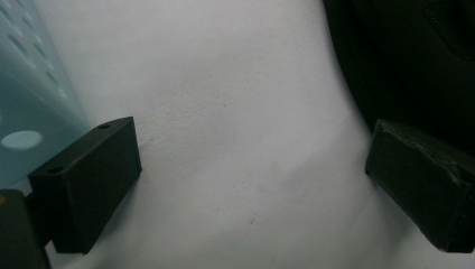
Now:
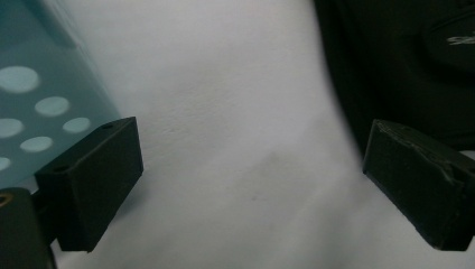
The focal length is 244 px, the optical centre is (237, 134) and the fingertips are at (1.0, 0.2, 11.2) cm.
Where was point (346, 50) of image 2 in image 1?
[362, 35]
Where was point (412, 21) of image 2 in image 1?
out of view
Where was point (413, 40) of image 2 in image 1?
[448, 7]
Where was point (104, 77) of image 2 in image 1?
[73, 79]
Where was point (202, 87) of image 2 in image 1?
[187, 86]
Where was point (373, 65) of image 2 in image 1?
[397, 51]
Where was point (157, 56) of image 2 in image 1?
[135, 52]
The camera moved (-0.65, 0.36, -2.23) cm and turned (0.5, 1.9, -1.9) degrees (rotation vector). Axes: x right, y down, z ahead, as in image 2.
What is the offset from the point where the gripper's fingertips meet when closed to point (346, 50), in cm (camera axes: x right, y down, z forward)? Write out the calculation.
Match in image 1: (362, 35)
Lens distortion: small
Without the rotation = (362, 35) rotated by (-0.5, -1.9, 1.9) degrees = (355, 43)
Parallax in x = 355 - 346 = 9 px, too small to triangulate
Estimated depth ≈ 15.1 cm
Right of the camera = (x - centre x) · depth / focal length = (346 - 237) · 15.1 / 244 = 6.7 cm
Down from the camera = (y - centre y) · depth / focal length = (50 - 134) · 15.1 / 244 = -5.2 cm
From the fingertips = (right, down, depth) - fingertips = (6.7, -5.2, 15.1) - (1.0, 0.2, 11.2) = (5.7, -5.4, 3.9) cm
Is that point where the fingertips would close? no
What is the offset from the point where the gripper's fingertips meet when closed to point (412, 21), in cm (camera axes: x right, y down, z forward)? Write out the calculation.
Match in image 1: out of view, so can't triangulate
Estimated depth ≈ 14.2 cm
Right of the camera = (x - centre x) · depth / focal length = (412 - 237) · 14.2 / 244 = 10.2 cm
Down from the camera = (y - centre y) · depth / focal length = (21 - 134) · 14.2 / 244 = -6.6 cm
From the fingertips = (right, down, depth) - fingertips = (10.2, -6.6, 14.2) - (1.0, 0.2, 11.2) = (9.2, -6.8, 3.0) cm
Is that point where the fingertips would close? no
